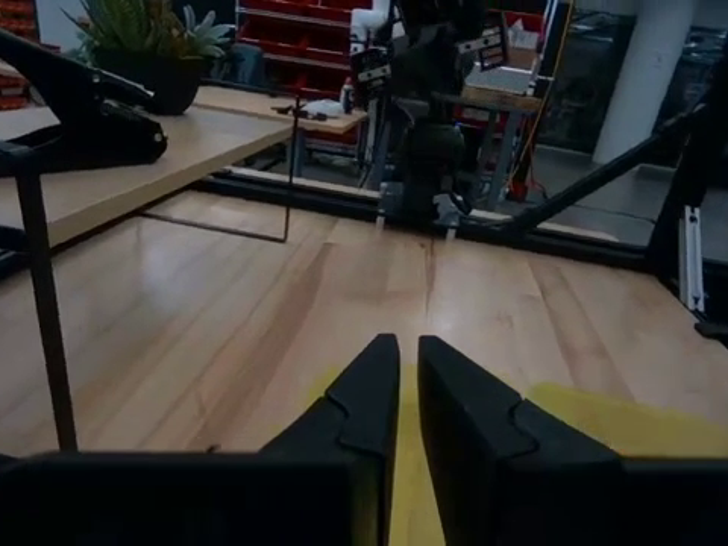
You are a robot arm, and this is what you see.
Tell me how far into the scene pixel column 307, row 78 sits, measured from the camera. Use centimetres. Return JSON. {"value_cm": 358.2}
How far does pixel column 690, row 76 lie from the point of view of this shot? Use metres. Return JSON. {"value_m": 4.342}
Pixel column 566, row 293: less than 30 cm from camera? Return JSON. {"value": false}
